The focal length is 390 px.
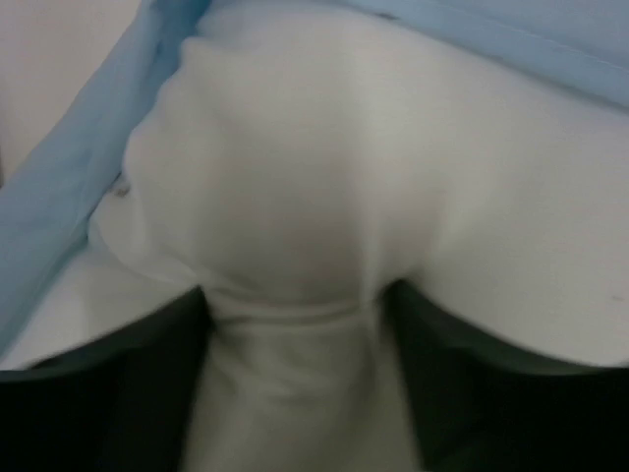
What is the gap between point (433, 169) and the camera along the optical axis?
5.07 inches

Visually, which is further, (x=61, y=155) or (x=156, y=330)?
(x=61, y=155)

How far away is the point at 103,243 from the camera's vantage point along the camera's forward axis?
0.149 metres

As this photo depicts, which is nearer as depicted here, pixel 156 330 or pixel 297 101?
pixel 156 330

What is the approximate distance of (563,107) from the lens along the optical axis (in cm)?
13.1

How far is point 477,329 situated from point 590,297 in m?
0.055

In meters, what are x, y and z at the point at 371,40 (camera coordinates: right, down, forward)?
(0.019, -0.069, 0.135)

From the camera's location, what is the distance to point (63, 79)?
0.339 m

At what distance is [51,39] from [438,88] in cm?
37.3

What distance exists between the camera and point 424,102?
0.132 meters

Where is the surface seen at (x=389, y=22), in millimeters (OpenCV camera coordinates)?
(26, -77, 136)

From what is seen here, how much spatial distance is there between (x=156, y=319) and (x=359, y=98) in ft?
0.308

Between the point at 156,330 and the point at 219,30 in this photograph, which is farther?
the point at 219,30

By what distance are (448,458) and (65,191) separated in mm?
173

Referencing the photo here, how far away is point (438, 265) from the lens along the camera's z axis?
0.423 ft

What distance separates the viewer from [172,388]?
9.9cm

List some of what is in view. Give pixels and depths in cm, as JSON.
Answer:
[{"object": "pillow", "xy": [295, 147], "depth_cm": 13.1}, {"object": "pillowcase", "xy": [84, 206], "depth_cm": 16.2}]

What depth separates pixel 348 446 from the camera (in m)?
0.123
